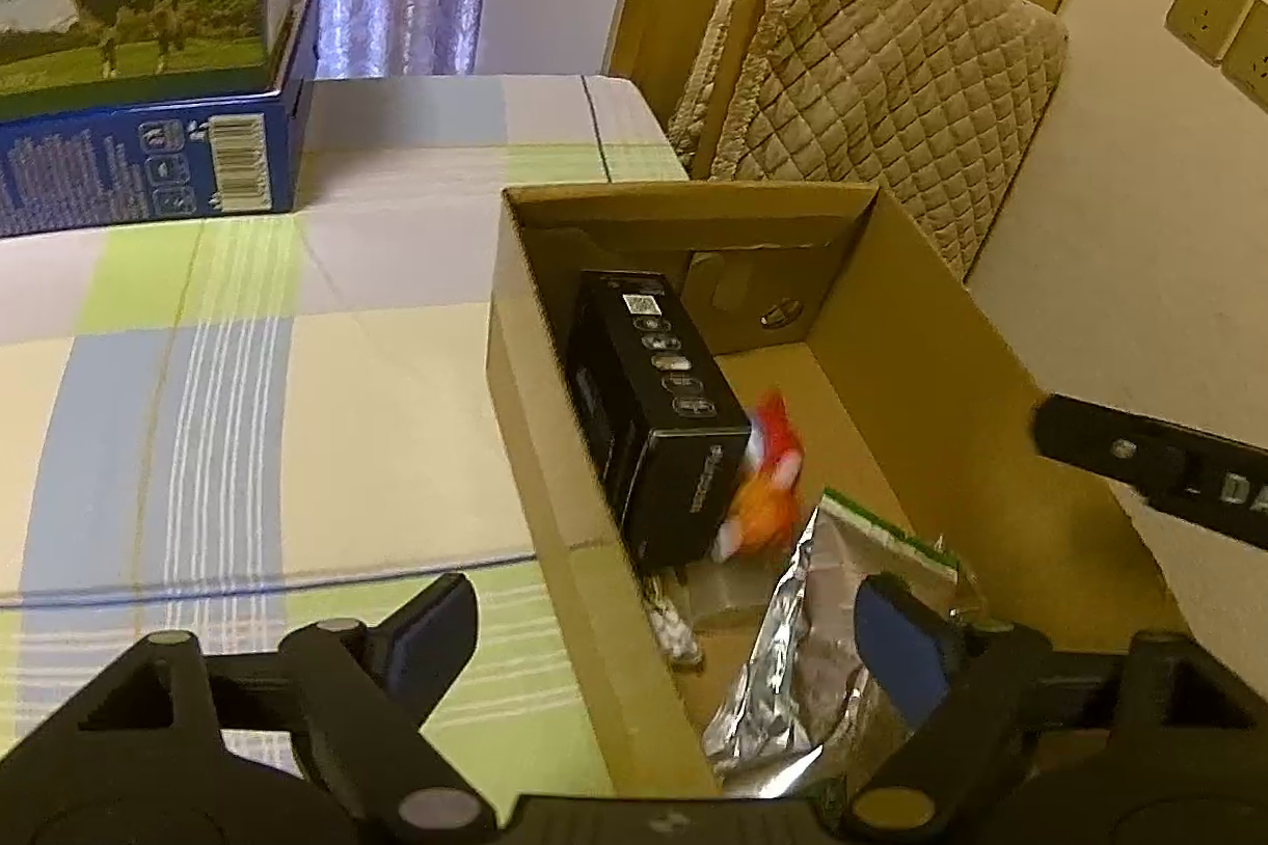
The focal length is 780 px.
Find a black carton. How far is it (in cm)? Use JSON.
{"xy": [664, 423], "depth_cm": 29.9}
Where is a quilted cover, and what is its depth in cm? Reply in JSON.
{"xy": [888, 66], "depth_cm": 68.1}
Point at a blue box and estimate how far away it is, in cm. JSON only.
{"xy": [196, 156], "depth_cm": 41.1}
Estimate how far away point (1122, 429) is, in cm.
18.6
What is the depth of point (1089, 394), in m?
0.79
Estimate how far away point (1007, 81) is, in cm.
73.5
